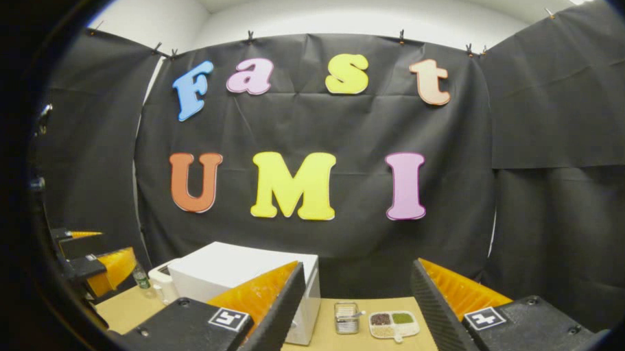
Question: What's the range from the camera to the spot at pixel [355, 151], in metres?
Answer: Roughly 0.896 m.

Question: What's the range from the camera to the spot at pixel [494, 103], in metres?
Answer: Roughly 0.720 m.

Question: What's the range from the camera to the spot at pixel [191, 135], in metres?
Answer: Roughly 0.944 m.

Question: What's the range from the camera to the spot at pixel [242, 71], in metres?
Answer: Roughly 0.983 m.

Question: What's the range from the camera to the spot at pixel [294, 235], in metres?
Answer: Roughly 0.911 m.

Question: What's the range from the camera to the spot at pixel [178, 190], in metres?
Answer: Roughly 0.923 m.

